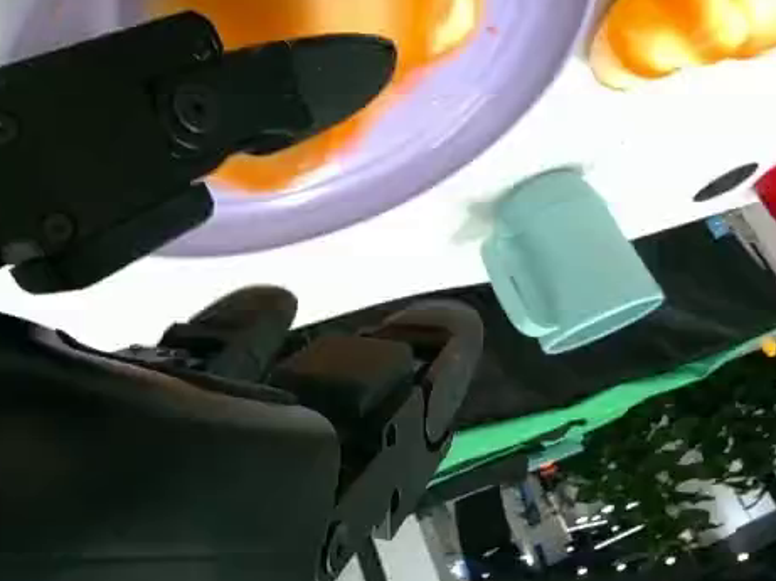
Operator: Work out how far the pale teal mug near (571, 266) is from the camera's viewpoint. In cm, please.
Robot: 38.2
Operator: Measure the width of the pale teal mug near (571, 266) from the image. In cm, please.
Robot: 8.7
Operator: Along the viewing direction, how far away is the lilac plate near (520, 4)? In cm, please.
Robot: 23.6
